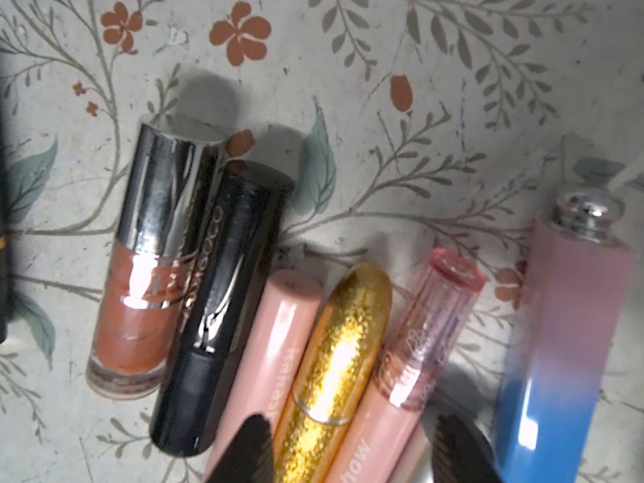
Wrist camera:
[request] Order the orange gloss bottle located at (148, 270) and the spot at pixel (81, 407) by distance to the camera: which is closest?
[reply] The orange gloss bottle located at (148, 270)
[request] Order the spot at pixel (607, 265) and the pale pink tube located at (265, 345) by distance to the camera: which is closest?
[reply] The spot at pixel (607, 265)
[request] What depth would a depth sensor at the camera report for the pink gloss tube located at (384, 449), in meters?
[reply] 0.150 m
[request] What distance is the gold glitter lipstick located at (333, 381) from the camera at, in meters?
[reply] 0.145 m
[request] Is the spot at pixel (442, 396) nearer the camera than the spot at pixel (263, 205) is? Write 1 for yes and 0 for no.
[reply] 0
[request] how far is it the pink gloss tube located at (384, 449) to the orange gloss bottle located at (148, 270)
In meters, please.
[reply] 0.083 m
